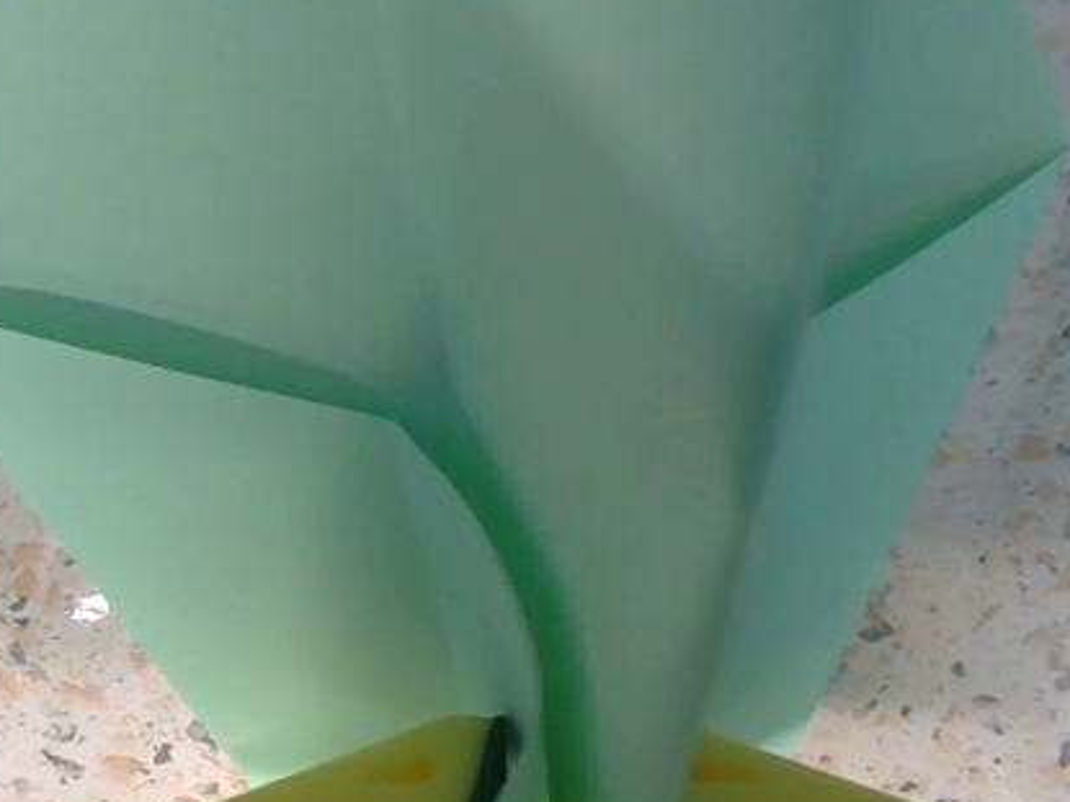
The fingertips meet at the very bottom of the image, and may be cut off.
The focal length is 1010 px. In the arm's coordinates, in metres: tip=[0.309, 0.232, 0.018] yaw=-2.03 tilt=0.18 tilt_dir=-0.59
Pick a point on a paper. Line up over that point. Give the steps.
Paper: pixel (455, 225)
Spot straight below the gripper: (557, 767)
Offset right in the picture ≈ -0.008 m
Offset up in the picture ≈ 0.048 m
Picture right, in the arm's axes = (cos(yaw), sin(yaw)) = (cos(-2.03), sin(-2.03)) = (-0.443, -0.896)
Picture up, in the arm's axes = (-sin(yaw), cos(yaw)) = (0.896, -0.443)
Move = offset right × picture right + offset up × picture up = -0.008 × (-0.443, -0.896) + 0.048 × (0.896, -0.443) = (0.047, -0.014) m
New position = tip + move = (0.309, 0.232) + (0.047, -0.014) = (0.356, 0.218) m
Distance to move = √(0.047² + (-0.014)²) = 0.049 m
Already lined up (within 0.02 m)? 0.049 ≥ 0.02, so no
